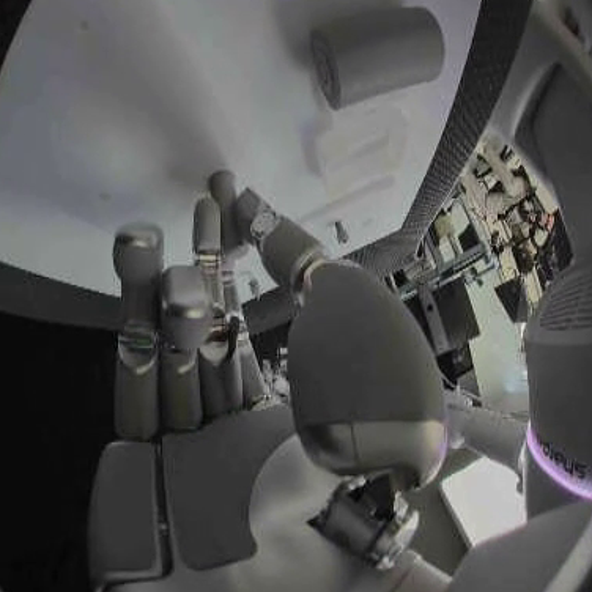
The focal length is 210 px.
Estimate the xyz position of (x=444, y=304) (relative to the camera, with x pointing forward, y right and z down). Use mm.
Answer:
(1131, 911, 50)

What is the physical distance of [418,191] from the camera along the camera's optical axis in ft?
0.84

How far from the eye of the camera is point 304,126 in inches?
4.70

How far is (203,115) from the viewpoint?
8.5cm

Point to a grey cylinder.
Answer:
(377,52)

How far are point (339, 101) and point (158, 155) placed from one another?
95 mm

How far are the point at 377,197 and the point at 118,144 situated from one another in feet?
0.77

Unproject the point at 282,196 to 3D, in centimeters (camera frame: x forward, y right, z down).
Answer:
(17.1, -1.0, -6.8)

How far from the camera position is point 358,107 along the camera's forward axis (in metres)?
0.12

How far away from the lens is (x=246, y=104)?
3.65 inches

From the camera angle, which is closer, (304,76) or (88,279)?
(304,76)

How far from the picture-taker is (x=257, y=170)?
137 millimetres

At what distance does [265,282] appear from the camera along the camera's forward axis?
332 millimetres

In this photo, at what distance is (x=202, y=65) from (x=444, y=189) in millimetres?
357

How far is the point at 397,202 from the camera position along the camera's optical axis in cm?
25.0

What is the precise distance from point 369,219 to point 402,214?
7.4 cm

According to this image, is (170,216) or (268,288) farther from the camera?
(268,288)

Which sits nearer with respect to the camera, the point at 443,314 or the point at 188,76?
the point at 188,76
